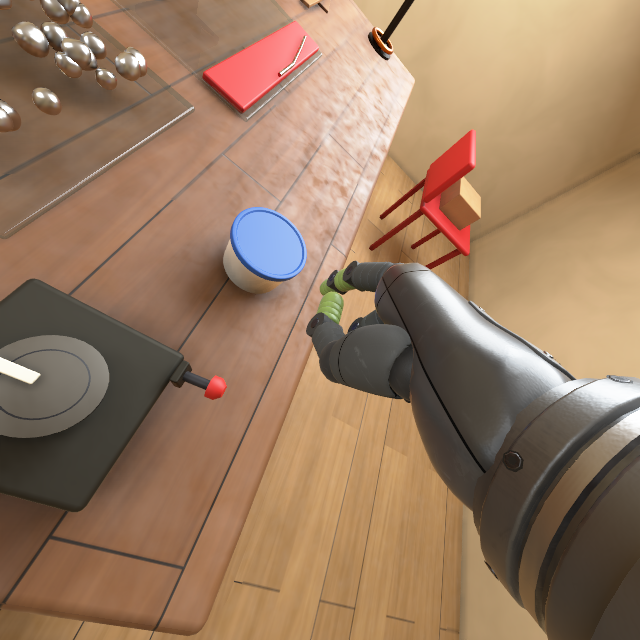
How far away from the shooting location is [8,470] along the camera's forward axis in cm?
18.8

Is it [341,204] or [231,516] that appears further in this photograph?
[341,204]

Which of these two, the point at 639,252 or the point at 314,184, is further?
the point at 639,252

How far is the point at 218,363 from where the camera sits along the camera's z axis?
0.35m

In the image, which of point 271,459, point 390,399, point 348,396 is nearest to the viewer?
point 271,459

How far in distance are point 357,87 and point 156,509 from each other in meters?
1.08

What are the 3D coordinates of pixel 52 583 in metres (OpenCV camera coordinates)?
(-0.219, 0.216, 0.221)

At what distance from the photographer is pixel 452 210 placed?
5.054 feet

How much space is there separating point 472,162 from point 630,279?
3.945 ft

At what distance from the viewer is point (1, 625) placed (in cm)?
61.9

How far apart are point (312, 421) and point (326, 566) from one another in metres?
0.54

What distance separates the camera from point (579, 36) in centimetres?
160.0

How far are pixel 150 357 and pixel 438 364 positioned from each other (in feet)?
0.87

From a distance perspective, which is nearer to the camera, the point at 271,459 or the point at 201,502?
the point at 201,502

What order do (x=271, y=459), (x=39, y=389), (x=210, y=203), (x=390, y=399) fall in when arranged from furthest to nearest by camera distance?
(x=390, y=399) > (x=271, y=459) > (x=210, y=203) > (x=39, y=389)

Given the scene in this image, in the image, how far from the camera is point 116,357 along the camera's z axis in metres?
0.24

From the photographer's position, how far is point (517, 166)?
220.0 centimetres

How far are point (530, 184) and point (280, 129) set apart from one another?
2634 millimetres

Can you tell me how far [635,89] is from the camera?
5.554 ft

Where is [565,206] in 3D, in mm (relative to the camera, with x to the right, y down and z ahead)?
(1963, -907, 2156)

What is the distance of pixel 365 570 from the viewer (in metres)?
1.14

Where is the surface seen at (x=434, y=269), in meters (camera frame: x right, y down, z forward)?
(0.959, -0.423, 2.258)

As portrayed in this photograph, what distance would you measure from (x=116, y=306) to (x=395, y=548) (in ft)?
5.06
